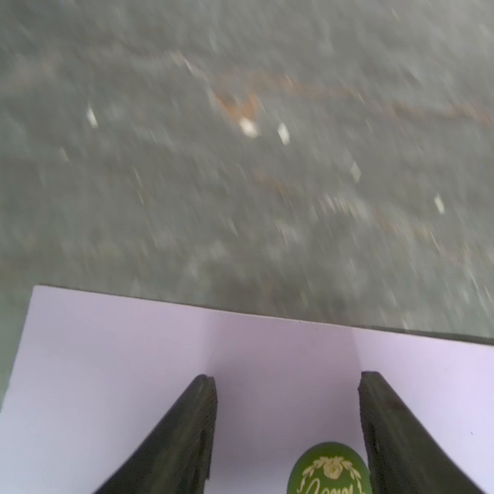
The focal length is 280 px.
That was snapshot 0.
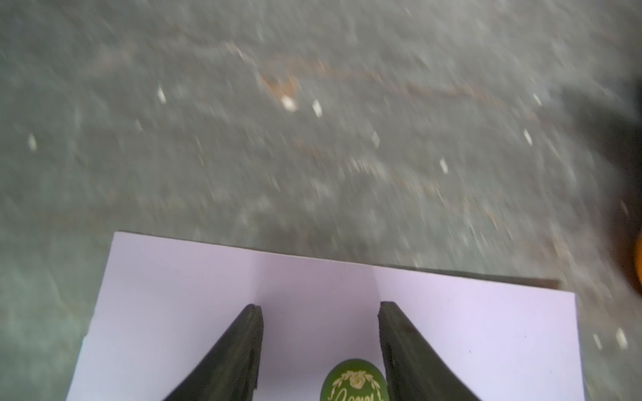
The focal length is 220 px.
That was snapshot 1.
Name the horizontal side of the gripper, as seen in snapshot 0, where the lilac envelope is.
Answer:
left
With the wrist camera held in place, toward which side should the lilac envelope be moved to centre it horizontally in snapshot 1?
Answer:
right
